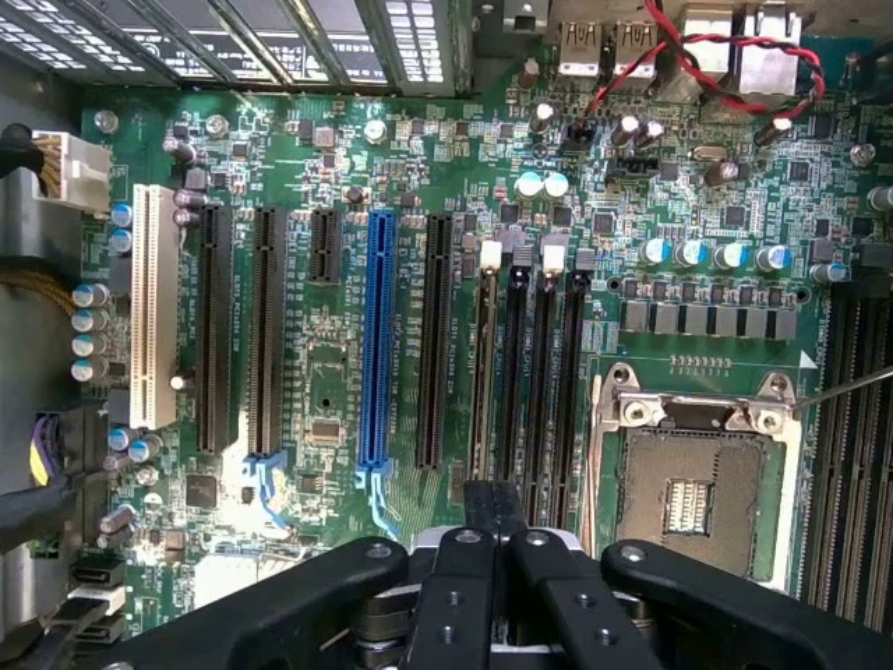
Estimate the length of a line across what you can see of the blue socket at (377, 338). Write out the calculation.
Physical size ≈ 9.1 cm
Endpoints: (372, 471), (383, 210)
Size in pixels = √((383 - 372)² + (471 - 210)²) = 261 px
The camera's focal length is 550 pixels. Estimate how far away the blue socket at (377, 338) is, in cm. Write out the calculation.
Depth = focal length × physical size / size in pixels = 550 × 9.1 / 261 = 19.2 cm
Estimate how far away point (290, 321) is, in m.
0.20
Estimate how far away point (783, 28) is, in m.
0.16
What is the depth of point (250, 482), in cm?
20.6
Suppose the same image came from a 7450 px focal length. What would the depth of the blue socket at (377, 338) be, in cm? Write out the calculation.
Depth = focal length × physical size / size in pixels = 7450 × 9.1 / 261 = 259.8 cm
